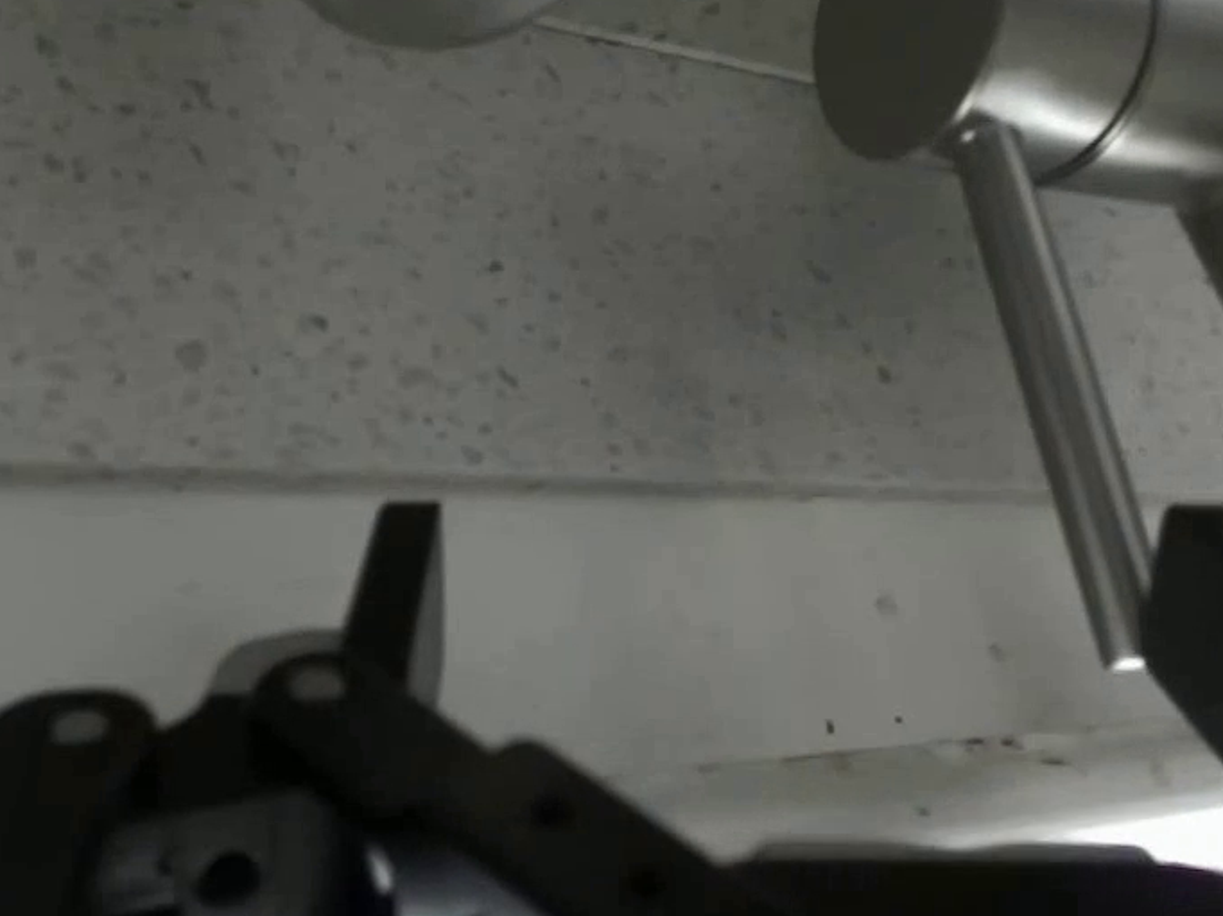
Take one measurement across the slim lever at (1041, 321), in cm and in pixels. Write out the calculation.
Actual size ≈ 7.8 cm
Opposite edges: (984, 126), (1140, 653)
Size in pixels = sqrt((1140 - 984)^2 + (653 - 126)^2) = 550 px
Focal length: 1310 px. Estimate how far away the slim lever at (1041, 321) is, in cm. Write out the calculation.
Distance from the camera = focal length * actual size / size in pixels = 1310 * 7.8 / 550 = 18.6 cm
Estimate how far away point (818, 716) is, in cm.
21.3
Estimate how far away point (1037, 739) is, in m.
0.196
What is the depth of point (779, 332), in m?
0.252
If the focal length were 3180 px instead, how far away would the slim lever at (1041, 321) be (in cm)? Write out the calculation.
Distance from the camera = focal length * actual size / size in pixels = 3180 * 7.8 / 550 = 45.1 cm
